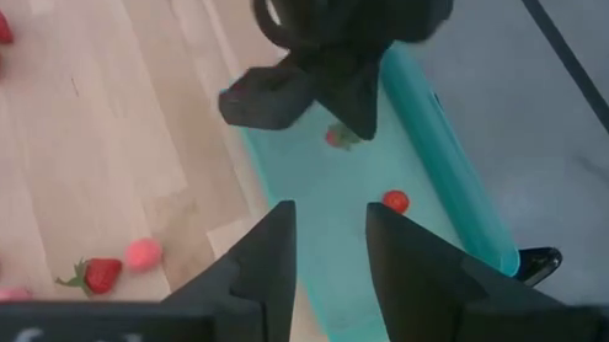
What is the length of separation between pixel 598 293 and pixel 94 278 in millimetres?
1600

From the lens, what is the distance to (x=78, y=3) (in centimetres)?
42.0

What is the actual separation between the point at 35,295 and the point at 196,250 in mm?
142

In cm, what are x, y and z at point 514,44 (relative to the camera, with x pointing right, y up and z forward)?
(85.1, 51.2, 163.8)

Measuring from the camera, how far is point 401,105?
17.31 inches

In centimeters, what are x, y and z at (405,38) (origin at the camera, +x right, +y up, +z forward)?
(6.2, 8.1, 24.6)

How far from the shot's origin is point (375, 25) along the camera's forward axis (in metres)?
0.244

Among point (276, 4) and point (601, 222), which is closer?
point (276, 4)

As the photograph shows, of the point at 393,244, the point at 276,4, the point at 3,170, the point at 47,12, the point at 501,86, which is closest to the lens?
the point at 393,244

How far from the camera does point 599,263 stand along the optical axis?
1422 mm

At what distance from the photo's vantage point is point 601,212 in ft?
4.875

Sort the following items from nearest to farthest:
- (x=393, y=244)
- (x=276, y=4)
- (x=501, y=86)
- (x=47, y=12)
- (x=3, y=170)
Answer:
(x=393, y=244), (x=276, y=4), (x=3, y=170), (x=47, y=12), (x=501, y=86)

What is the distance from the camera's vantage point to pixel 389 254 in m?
0.088

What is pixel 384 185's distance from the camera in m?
0.426

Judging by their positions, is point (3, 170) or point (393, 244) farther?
point (3, 170)

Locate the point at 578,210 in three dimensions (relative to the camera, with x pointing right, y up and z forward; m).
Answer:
(0.981, -0.142, 1.470)

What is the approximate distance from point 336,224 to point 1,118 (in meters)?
0.345

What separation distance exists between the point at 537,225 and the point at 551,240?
0.224ft

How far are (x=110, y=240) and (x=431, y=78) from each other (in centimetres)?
139.7

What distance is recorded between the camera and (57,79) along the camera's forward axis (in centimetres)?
39.4

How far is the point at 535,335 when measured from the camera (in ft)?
0.152

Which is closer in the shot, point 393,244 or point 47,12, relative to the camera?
point 393,244

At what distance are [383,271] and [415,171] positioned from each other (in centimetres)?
35.8
